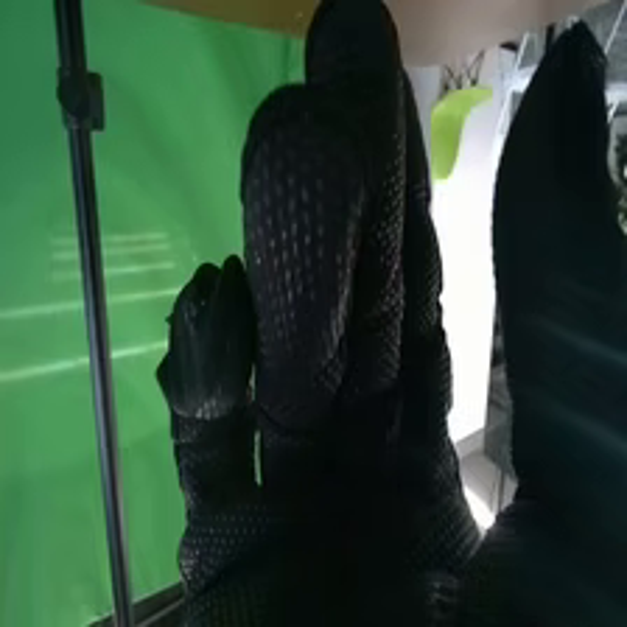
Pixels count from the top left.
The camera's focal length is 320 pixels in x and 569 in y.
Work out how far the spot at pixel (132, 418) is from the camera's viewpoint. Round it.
1.11 metres.
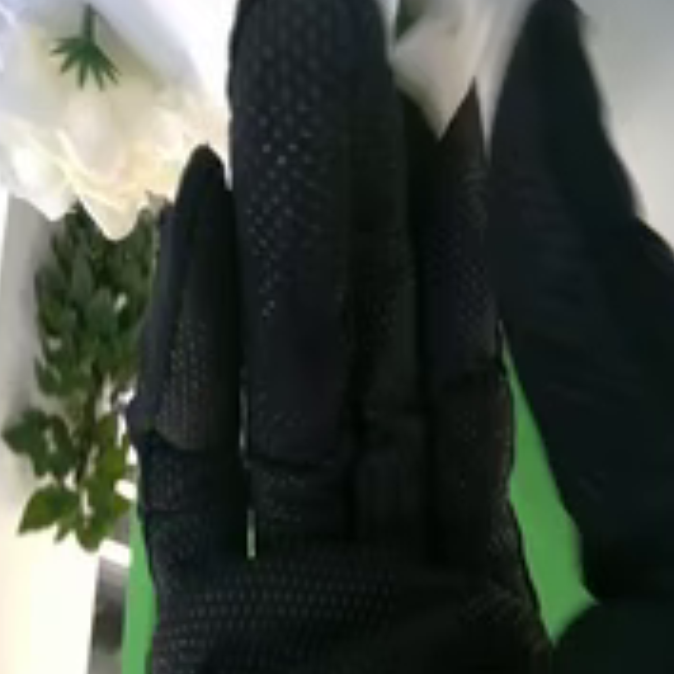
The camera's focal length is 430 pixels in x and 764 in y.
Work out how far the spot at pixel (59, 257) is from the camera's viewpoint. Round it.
2.61 metres.
